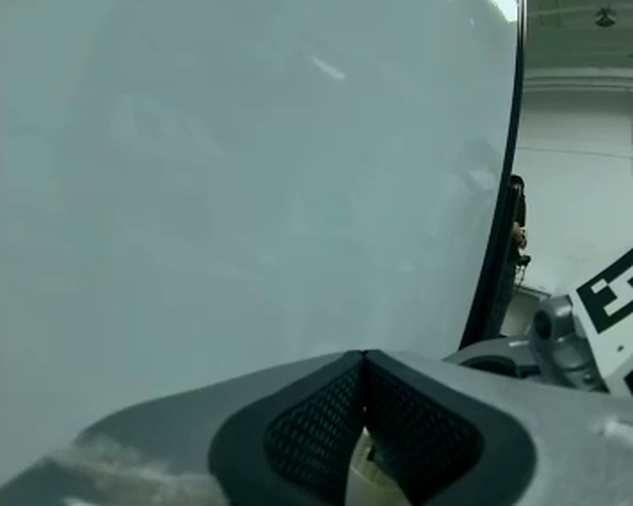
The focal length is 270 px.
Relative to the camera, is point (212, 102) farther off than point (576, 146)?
no
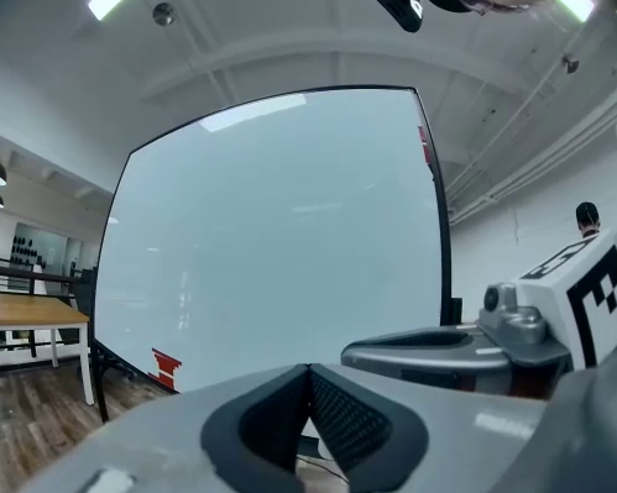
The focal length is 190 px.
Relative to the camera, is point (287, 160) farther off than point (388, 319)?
yes
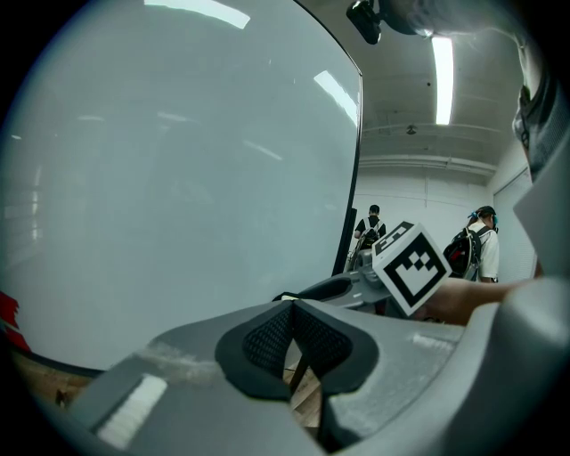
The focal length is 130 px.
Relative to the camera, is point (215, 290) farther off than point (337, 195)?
no
